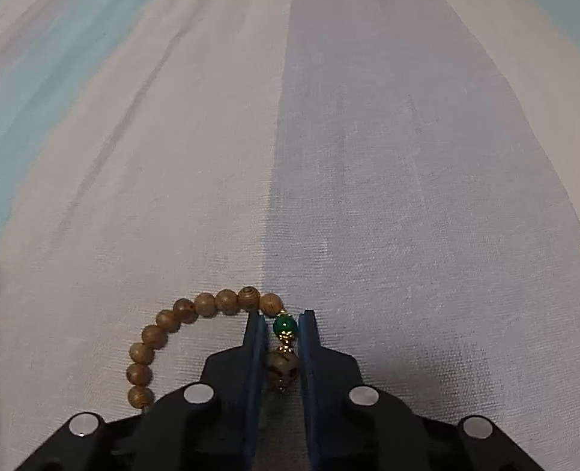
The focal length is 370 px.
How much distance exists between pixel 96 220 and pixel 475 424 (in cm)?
16.2

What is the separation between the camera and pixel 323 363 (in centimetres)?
9.2

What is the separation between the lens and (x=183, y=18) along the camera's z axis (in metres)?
0.26

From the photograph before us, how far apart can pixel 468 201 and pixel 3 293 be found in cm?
21.5

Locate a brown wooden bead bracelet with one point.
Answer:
(179, 322)

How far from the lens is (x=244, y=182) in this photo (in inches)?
6.17

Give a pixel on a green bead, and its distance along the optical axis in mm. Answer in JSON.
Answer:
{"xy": [286, 324], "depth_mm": 121}

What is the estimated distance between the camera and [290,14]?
9.90 inches

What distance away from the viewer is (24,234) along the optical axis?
0.15 m

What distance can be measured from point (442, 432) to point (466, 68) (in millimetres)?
216

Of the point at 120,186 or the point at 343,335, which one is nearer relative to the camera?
the point at 343,335

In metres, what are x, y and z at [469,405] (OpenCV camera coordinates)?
(0.060, 0.057, 0.104)

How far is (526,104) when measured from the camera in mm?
181

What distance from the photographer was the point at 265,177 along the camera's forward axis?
15.8 cm

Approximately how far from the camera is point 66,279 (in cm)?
13.6

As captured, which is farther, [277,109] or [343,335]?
[277,109]

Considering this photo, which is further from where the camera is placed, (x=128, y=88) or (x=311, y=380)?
(x=128, y=88)

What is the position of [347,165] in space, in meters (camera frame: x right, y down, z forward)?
(0.025, -0.030, 0.159)

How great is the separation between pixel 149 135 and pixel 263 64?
0.08 metres
